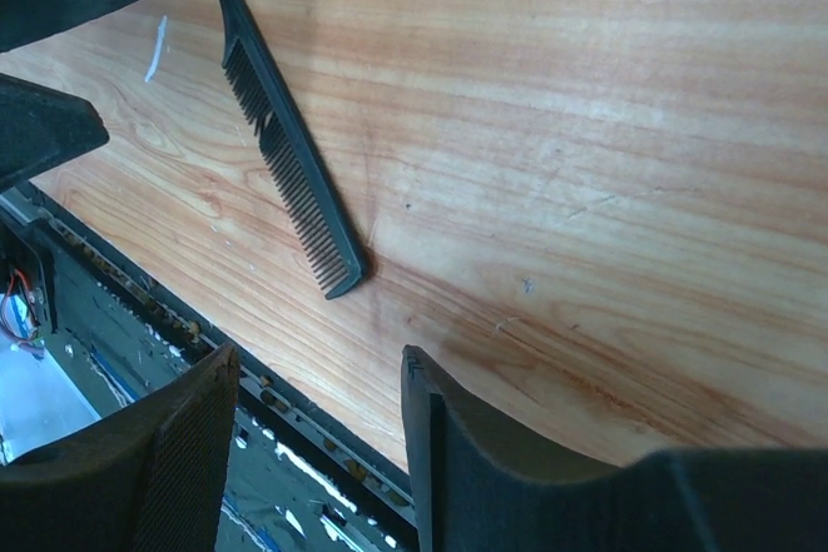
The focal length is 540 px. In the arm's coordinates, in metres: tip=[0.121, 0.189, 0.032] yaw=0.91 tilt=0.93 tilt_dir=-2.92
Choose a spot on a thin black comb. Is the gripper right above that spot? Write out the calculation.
Thin black comb: at (323, 230)
Going straight down, the gripper lands at: (383, 332)
Offset right in the image ≈ -0.024 m
Offset up in the image ≈ 0.028 m
Image right, in the arm's axes = (cos(yaw), sin(yaw)) = (cos(0.91), sin(0.91)) = (0.614, 0.790)
Image up, in the arm's axes = (-sin(yaw), cos(yaw)) = (-0.790, 0.614)
Move = offset right · image right + offset up · image up = -0.024 · (0.614, 0.790) + 0.028 · (-0.790, 0.614) = (-0.037, -0.002) m
New position = tip + move = (0.121, 0.189) + (-0.037, -0.002) = (0.084, 0.187) m
Length of the move = √((-0.037)² + (-0.002)²) = 0.037 m
Lined up (within 0.02 m)? 0.037 ≥ 0.02, so no
